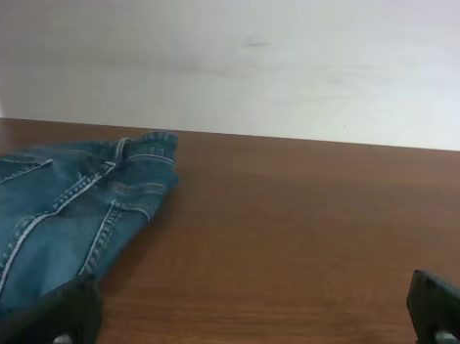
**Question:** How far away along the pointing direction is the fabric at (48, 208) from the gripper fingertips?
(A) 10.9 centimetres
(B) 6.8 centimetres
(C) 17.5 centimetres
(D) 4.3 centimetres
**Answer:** (C) 17.5 centimetres

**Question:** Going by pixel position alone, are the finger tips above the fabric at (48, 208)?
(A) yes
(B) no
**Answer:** (B) no

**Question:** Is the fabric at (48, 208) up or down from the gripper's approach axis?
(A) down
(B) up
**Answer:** (A) down

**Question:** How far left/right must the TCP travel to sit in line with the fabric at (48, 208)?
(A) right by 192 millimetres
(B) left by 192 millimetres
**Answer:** (B) left by 192 millimetres

